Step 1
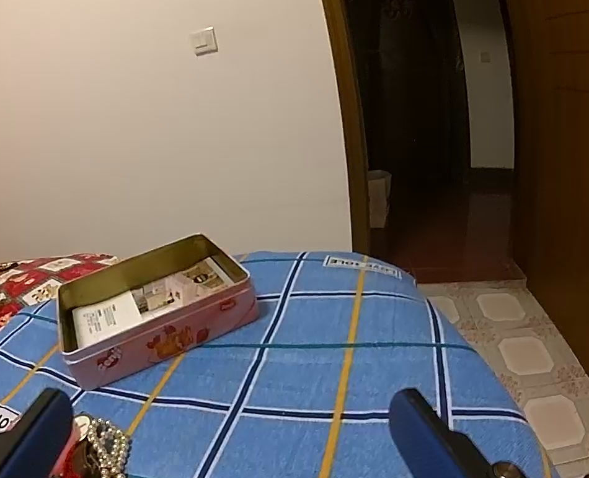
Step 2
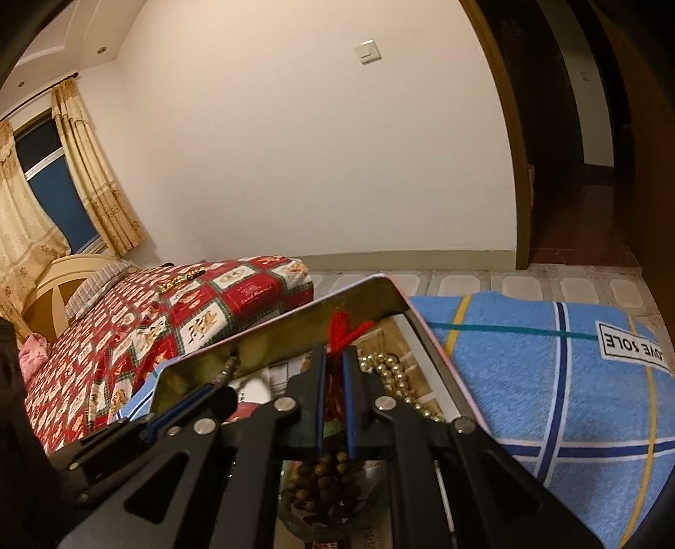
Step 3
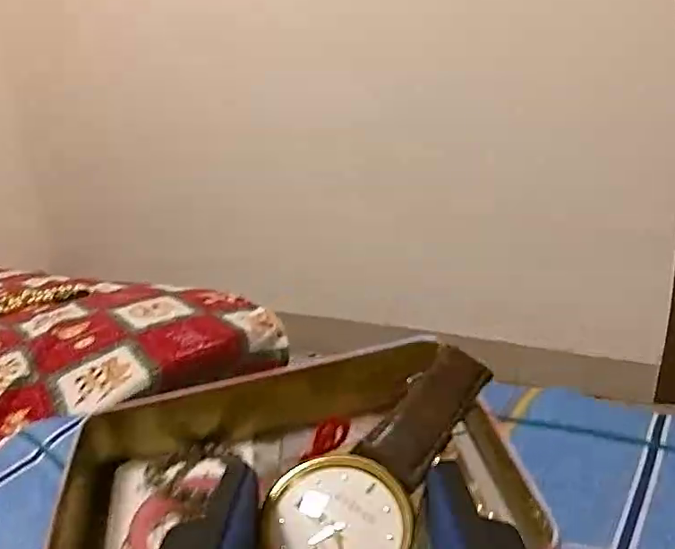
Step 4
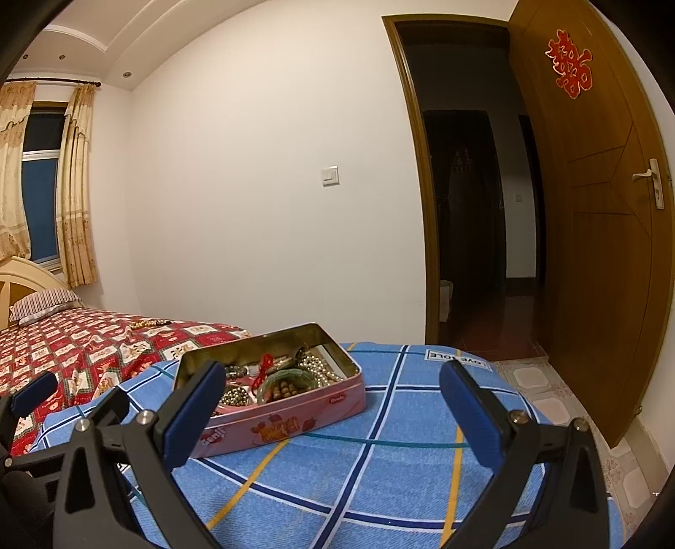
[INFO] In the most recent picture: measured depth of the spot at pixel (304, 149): 4ft
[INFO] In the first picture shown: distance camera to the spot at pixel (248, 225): 5ft
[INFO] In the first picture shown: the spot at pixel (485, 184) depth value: 10ft
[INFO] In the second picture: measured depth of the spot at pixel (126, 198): 5ft
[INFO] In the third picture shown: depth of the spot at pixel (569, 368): 4ft
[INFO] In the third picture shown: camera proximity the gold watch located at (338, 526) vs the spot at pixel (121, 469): the gold watch located at (338, 526)
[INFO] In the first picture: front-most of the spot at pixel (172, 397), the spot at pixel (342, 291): the spot at pixel (172, 397)
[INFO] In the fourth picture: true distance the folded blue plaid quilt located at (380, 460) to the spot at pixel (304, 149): 5ft
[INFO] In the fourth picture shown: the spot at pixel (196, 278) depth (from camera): 5ft
